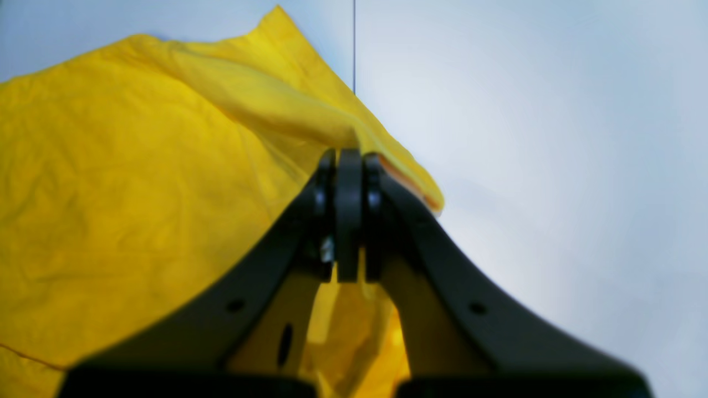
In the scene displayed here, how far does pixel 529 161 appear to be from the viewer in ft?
0.662

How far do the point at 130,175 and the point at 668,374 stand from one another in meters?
0.401

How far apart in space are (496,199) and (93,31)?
358 mm

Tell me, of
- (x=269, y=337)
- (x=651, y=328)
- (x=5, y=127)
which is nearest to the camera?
(x=269, y=337)

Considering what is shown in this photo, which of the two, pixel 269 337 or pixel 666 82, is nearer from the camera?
pixel 269 337

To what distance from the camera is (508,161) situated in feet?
0.668

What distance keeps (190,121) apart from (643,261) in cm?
33.0

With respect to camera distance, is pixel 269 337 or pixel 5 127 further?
pixel 5 127

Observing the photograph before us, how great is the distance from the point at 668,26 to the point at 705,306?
18.0cm

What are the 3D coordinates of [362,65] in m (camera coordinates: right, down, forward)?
(0.007, -0.098, 0.223)

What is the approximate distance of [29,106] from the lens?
0.841 ft

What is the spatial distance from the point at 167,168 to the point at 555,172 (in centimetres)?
28.2

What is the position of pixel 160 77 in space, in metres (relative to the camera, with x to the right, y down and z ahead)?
(-0.153, -0.096, 0.240)

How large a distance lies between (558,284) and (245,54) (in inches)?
10.28

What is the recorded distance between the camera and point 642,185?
7.50 inches

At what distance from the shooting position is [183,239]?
0.764ft

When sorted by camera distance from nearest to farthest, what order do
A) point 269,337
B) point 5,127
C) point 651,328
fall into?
1. point 269,337
2. point 651,328
3. point 5,127

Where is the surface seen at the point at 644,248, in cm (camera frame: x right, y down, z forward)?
(18.3, 3.1, 18.9)

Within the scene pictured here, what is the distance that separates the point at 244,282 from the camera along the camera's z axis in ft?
0.211

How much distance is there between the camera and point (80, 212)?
24.7 centimetres

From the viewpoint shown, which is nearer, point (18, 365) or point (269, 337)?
point (269, 337)

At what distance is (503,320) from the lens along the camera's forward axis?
5.5cm

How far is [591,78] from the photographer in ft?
0.651
